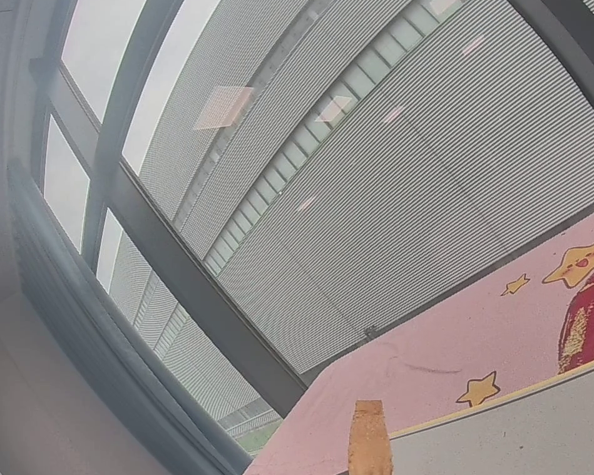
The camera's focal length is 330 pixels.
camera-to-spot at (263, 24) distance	911 mm
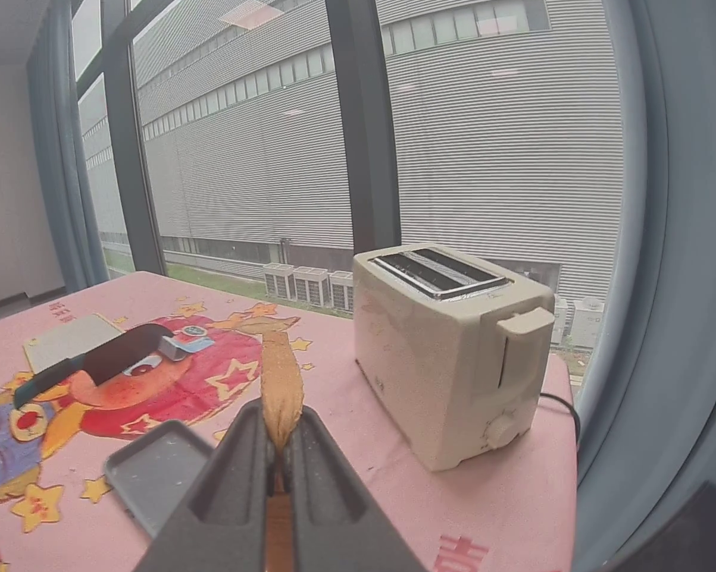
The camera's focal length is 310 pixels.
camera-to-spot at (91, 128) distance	1524 mm
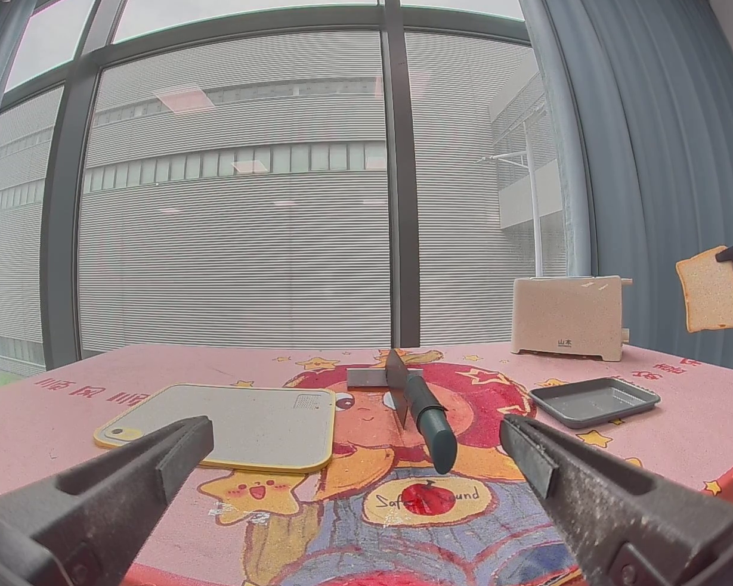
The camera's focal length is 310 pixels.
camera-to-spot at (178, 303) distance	1074 mm
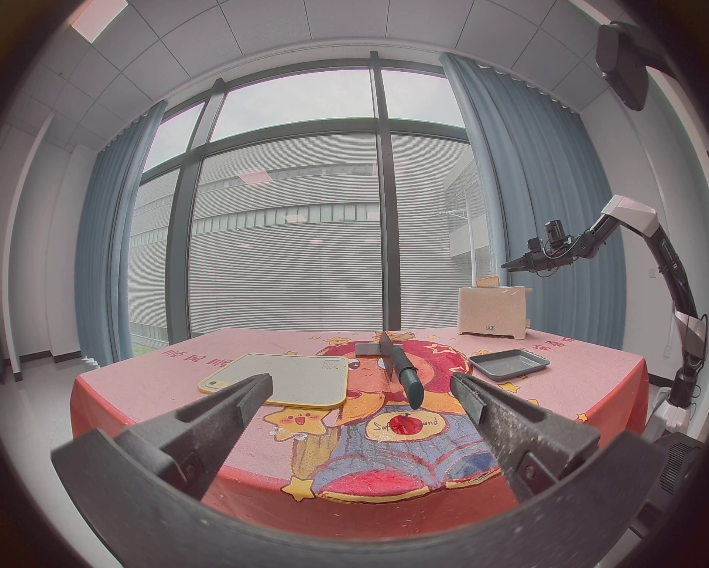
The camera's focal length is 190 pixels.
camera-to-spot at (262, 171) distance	1128 mm
